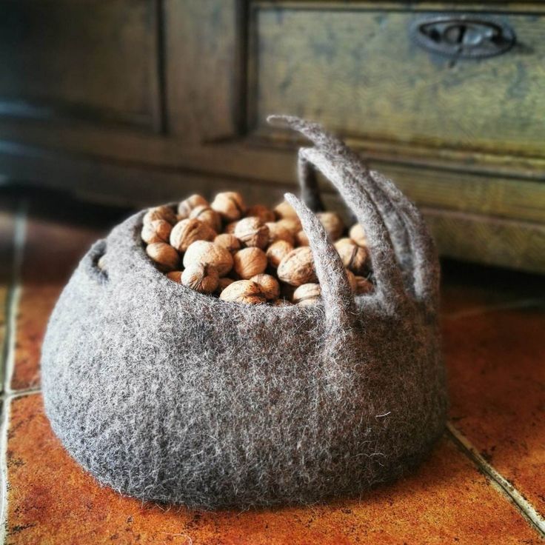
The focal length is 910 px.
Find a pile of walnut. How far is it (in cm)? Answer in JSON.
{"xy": [248, 249], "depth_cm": 72.5}
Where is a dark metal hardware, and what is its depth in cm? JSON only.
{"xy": [463, 35], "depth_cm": 92.8}
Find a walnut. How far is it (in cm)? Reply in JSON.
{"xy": [209, 256], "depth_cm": 69.8}
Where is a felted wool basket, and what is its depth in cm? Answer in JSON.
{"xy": [255, 363], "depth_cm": 64.2}
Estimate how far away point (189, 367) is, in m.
0.64
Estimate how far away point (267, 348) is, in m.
0.64
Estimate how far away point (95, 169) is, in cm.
119.7
